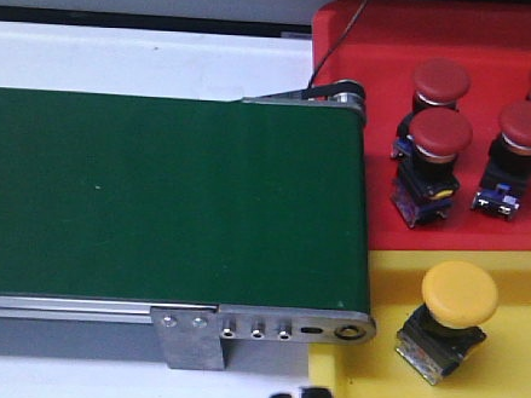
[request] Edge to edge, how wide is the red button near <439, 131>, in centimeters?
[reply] Best guess: 3.7 cm.
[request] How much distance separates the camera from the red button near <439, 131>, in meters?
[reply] 0.358 m.
